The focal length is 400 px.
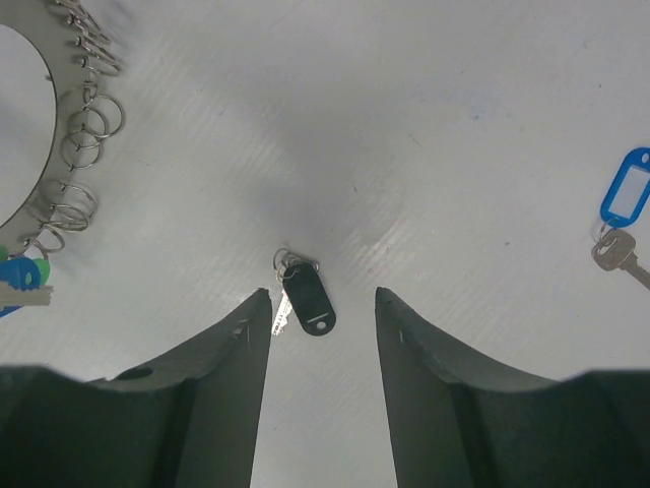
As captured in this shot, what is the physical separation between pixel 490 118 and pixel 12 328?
307mm

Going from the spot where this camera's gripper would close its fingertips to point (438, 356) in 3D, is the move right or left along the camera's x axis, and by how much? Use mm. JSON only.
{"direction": "right", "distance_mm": 25}

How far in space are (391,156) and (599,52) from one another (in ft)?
0.42

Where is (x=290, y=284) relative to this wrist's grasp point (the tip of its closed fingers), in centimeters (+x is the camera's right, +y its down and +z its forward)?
(-1.9, 0.3, 8.4)

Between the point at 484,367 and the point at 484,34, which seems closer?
the point at 484,367

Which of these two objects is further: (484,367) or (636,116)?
(636,116)

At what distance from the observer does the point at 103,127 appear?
0.21m

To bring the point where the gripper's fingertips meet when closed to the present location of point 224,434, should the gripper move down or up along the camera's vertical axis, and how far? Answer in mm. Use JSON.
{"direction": "down", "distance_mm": 21}

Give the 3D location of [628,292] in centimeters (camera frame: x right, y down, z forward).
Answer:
(19.2, 2.7, 24.9)

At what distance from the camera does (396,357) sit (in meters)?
0.11

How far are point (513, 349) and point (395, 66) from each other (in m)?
0.19

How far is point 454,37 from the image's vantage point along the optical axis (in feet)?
0.70

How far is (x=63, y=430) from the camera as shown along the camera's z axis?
0.125 ft

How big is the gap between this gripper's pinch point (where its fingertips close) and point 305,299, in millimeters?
87

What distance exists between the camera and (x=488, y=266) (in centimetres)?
24.2

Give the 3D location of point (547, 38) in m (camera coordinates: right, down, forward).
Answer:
(0.121, -0.115, 0.214)

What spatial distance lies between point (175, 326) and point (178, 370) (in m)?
0.18

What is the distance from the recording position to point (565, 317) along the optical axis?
0.825 feet

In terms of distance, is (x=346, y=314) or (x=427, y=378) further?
(x=346, y=314)

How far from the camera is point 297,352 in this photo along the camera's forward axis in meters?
0.25

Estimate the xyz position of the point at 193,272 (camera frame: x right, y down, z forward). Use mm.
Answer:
(-78, 14, 234)

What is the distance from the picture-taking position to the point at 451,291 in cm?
24.4

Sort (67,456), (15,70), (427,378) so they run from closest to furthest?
(67,456), (427,378), (15,70)

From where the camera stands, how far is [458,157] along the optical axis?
0.23 m

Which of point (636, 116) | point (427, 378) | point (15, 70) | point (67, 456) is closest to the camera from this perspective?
point (67, 456)

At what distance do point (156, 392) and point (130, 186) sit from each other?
0.20 meters

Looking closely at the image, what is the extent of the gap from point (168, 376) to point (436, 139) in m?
0.20
